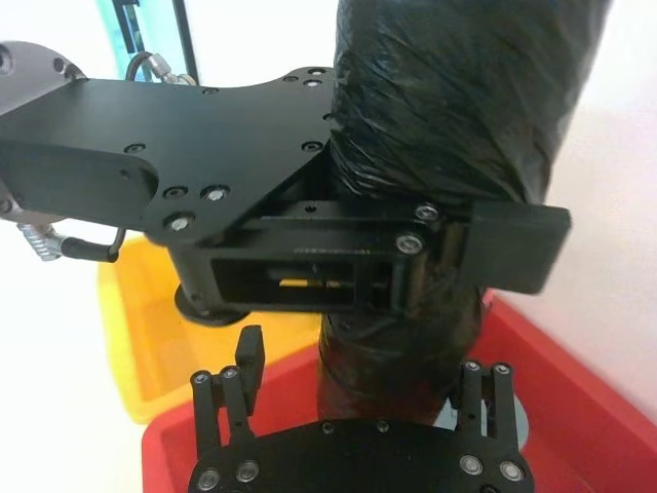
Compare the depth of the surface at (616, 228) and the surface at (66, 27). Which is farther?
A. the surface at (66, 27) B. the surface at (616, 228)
A. the surface at (66, 27)
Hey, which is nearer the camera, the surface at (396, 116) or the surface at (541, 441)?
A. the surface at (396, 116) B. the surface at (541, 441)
A. the surface at (396, 116)
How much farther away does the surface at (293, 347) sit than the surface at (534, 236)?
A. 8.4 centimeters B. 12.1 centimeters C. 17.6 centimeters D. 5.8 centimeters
C. 17.6 centimeters
